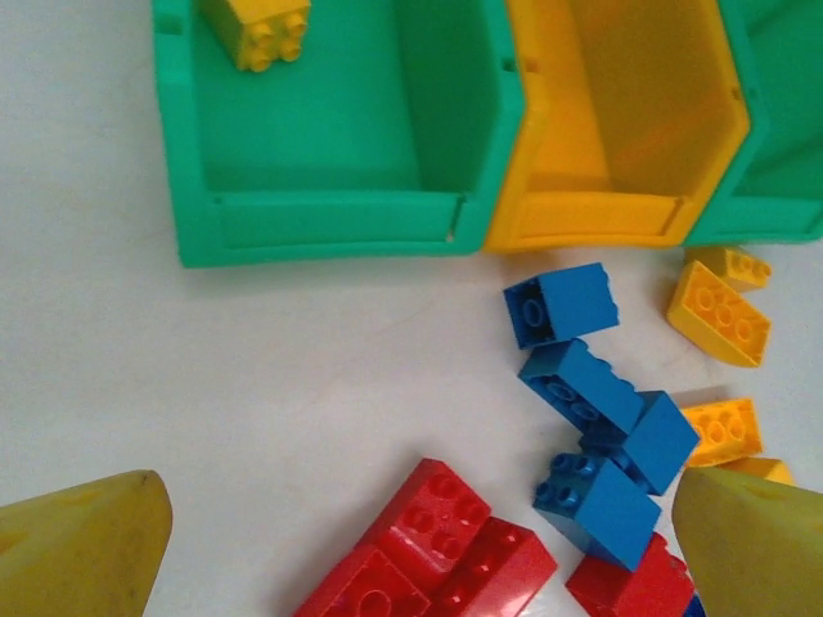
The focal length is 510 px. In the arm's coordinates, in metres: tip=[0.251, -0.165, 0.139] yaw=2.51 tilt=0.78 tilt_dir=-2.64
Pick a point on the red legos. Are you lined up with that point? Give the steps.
Red legos: pixel (437, 532)
Where the gripper would land if lowered vertically: (301, 463)
Error right in the image ≈ 0.052 m
Error up in the image ≈ -0.027 m
Image right, in the arm's axes = (cos(yaw), sin(yaw)) = (cos(2.51), sin(2.51)) = (-0.807, 0.590)
Image up, in the arm's axes = (-sin(yaw), cos(yaw)) = (-0.590, -0.807)
Move = error right × image right + error up × image up = 0.052 × (-0.807, 0.590) + (-0.027) × (-0.590, -0.807) = (-0.026, 0.052) m
Target = tip + move = (0.251, -0.165) + (-0.026, 0.052) = (0.225, -0.113) m
Length of the move = √((-0.026)² + 0.052²) = 0.058 m
Lined up (within 0.02 m)? 0.058 ≥ 0.02, so no
